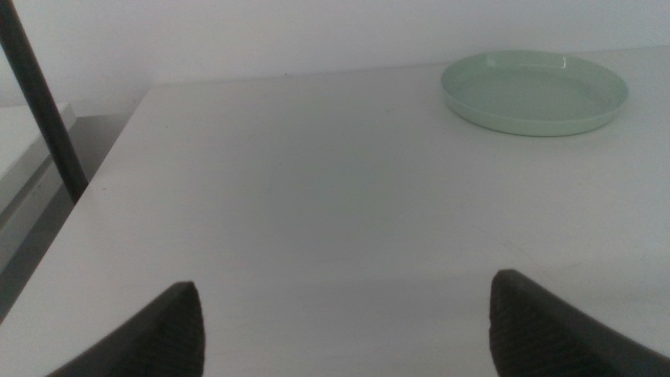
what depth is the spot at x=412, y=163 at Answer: 426 millimeters
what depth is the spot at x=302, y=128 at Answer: 498 millimeters
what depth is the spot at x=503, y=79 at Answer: 571 millimeters
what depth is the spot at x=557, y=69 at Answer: 573 millimeters
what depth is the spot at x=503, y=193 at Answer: 381 millimeters
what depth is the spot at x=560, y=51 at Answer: 624 millimeters
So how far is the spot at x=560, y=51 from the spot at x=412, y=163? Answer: 338 millimeters
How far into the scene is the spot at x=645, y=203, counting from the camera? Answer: 358 millimeters
